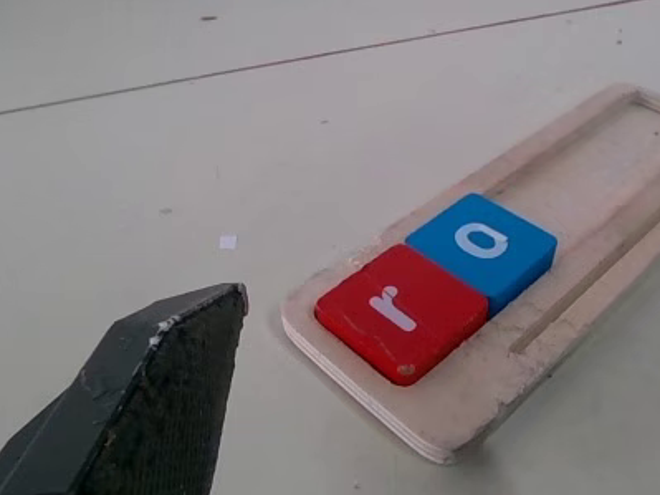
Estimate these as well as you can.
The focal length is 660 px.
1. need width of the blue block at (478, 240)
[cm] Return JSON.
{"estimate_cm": 3.0}
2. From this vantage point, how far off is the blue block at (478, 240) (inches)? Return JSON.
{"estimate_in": 6.6}
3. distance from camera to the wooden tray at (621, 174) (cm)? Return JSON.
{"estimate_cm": 20.2}
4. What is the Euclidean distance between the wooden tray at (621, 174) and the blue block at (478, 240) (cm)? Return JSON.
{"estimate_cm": 6.2}
